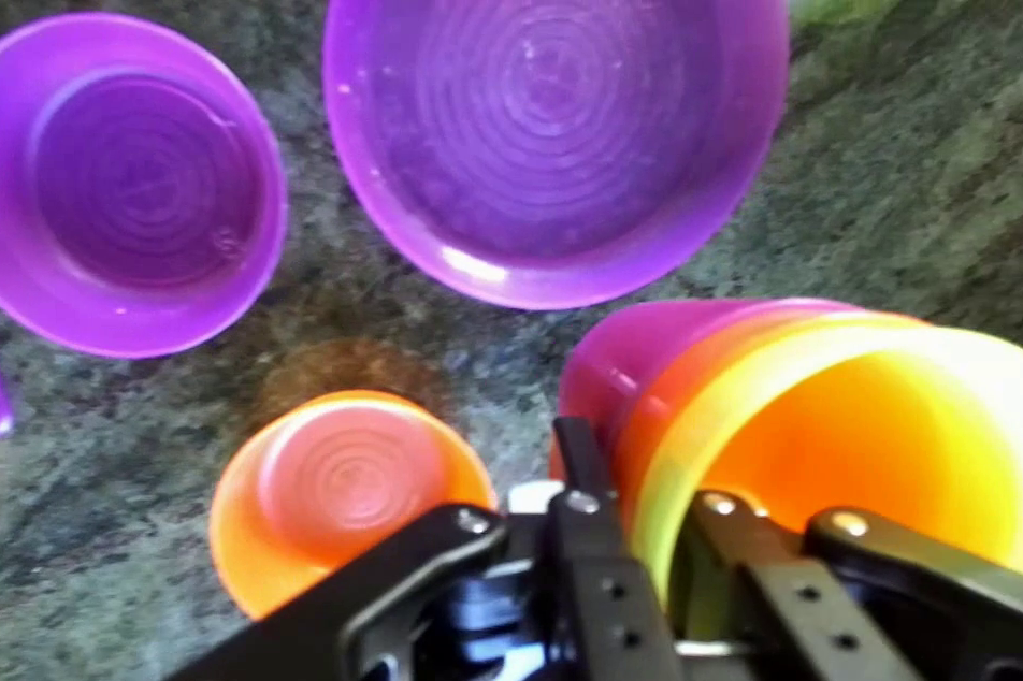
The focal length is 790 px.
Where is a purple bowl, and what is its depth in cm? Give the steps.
Location: (555, 125)
Edges: (339, 154), (764, 154)
Size in the image = 764 - 339 = 425 px
True size: about 17.6 cm
Distance = focal length * true size / size in the image = 790 * 17.6 / 425 = 32.7 cm
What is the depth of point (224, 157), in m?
0.323
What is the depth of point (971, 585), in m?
0.104
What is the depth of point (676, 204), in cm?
35.1
